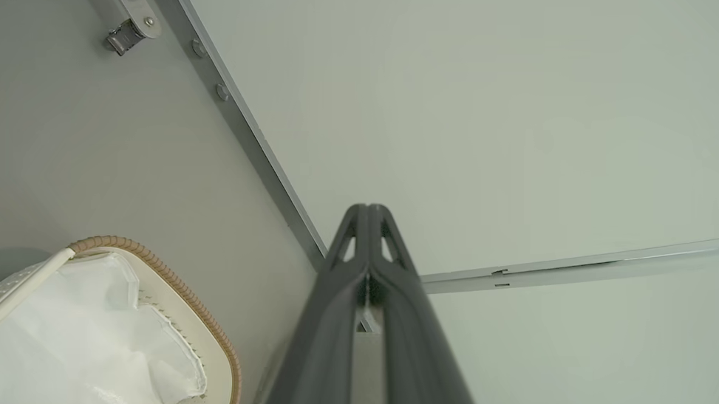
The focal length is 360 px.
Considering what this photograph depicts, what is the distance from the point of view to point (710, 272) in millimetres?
759

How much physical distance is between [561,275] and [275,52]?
0.801m

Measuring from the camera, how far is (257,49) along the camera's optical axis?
25.24 inches

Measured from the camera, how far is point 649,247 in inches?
29.59

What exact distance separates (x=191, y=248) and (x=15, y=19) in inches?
15.69

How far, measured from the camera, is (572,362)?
1031 millimetres

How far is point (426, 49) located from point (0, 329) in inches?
25.16

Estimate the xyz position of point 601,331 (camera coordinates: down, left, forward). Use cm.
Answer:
(33.7, -63.2, 93.2)

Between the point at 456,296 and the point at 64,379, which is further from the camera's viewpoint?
the point at 456,296

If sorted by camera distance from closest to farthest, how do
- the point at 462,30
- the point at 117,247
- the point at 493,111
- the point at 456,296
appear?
the point at 117,247 < the point at 462,30 < the point at 493,111 < the point at 456,296

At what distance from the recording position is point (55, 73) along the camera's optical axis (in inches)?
18.19

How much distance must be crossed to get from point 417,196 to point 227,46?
470 mm

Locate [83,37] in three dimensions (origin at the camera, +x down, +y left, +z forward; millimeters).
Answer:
(-242, 403, 506)

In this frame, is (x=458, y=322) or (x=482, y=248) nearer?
(x=482, y=248)

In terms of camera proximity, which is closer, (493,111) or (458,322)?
(493,111)

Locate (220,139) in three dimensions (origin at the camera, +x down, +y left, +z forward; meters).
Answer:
(-0.131, 0.288, 0.744)

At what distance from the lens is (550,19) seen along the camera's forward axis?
1.722ft

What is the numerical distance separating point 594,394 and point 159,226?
1.302m

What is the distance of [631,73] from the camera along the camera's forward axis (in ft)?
1.792

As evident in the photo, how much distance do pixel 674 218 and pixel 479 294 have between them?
0.443 meters

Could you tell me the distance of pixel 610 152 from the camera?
2.080 feet

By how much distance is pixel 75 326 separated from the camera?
390 mm

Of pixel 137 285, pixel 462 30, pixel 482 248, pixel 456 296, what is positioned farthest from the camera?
pixel 456 296
